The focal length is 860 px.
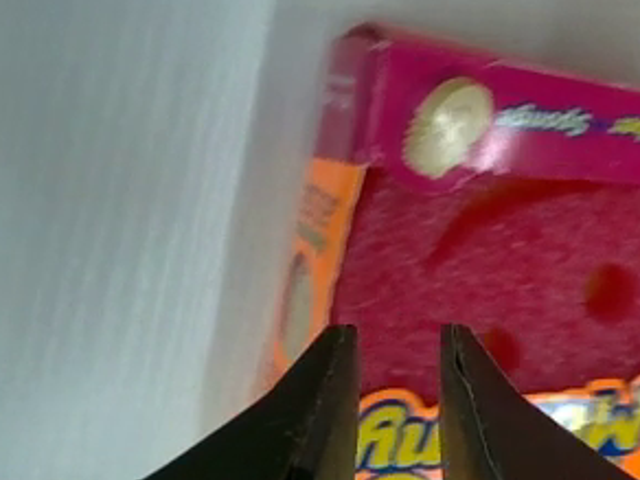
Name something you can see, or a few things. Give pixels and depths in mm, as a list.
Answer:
- pink pack (522, 270): 200 mm

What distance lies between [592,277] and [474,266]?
1.26 inches

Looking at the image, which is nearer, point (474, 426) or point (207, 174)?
point (474, 426)

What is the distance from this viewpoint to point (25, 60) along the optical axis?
205 mm

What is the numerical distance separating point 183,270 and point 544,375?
0.095 m

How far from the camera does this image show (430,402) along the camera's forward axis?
202 mm

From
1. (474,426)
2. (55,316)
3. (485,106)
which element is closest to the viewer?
(474,426)

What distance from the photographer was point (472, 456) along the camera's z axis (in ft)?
0.292

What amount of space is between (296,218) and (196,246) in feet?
0.089

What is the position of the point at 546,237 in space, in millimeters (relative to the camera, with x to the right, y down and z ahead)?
(54, -1, 200)

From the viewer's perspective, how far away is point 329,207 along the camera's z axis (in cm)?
19.8

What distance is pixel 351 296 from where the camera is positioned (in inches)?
7.56

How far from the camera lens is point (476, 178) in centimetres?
19.1

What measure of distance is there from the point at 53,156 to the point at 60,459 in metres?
0.078

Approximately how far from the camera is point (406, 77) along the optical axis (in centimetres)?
18.3

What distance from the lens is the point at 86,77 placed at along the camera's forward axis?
20.9 centimetres

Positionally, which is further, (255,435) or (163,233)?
(163,233)

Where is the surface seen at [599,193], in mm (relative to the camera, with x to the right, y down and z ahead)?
(67, -11, 200)
